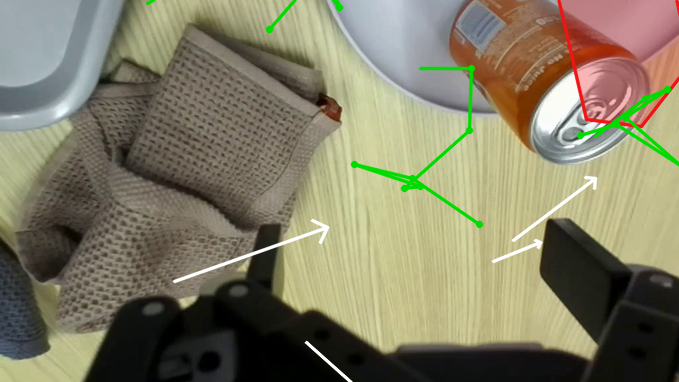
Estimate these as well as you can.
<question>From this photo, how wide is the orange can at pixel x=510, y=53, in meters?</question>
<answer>about 0.056 metres</answer>
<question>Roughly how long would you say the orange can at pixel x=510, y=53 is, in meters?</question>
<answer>about 0.111 metres</answer>
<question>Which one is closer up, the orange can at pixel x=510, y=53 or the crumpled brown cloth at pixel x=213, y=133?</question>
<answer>the orange can</answer>
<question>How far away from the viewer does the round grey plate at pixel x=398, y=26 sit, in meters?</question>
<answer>about 0.279 metres</answer>
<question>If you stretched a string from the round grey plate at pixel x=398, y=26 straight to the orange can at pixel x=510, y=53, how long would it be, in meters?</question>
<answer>about 0.074 metres</answer>
